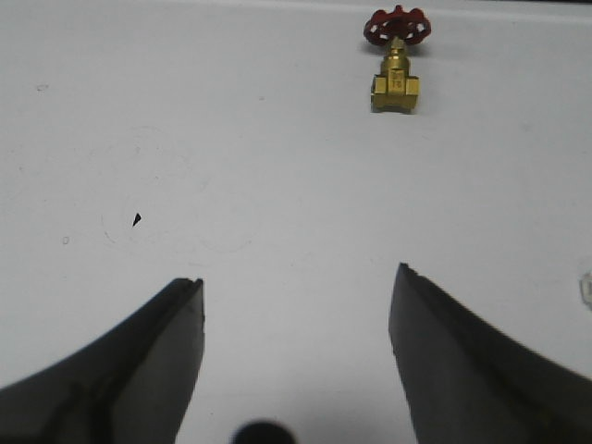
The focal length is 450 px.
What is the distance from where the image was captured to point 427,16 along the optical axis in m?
0.411

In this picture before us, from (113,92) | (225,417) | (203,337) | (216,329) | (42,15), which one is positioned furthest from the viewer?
(42,15)

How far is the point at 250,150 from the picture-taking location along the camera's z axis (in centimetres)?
35.9

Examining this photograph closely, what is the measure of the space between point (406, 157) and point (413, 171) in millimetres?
13

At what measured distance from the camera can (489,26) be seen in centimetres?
40.4

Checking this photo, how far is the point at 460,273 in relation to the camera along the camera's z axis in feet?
1.041

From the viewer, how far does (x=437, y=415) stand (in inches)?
3.66

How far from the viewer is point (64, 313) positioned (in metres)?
0.311

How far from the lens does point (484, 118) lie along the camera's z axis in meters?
0.367

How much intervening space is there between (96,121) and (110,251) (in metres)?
0.113

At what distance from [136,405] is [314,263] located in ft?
0.811

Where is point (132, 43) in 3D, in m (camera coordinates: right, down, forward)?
(-0.145, -0.139, 0.403)

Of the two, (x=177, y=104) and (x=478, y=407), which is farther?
(x=177, y=104)

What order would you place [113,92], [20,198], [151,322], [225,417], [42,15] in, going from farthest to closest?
[42,15]
[113,92]
[20,198]
[225,417]
[151,322]

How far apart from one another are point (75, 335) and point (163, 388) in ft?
0.823

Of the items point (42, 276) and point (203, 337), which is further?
point (42, 276)

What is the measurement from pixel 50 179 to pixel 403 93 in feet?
0.918

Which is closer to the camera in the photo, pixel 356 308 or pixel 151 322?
pixel 151 322

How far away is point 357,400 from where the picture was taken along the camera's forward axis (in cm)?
28.6

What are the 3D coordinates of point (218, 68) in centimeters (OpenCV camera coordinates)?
(-6.7, -11.4, 39.1)

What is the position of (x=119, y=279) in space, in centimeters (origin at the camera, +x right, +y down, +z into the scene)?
(-12.4, 5.5, 31.9)

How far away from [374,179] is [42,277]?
24.9 centimetres

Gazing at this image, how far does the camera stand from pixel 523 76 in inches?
15.06
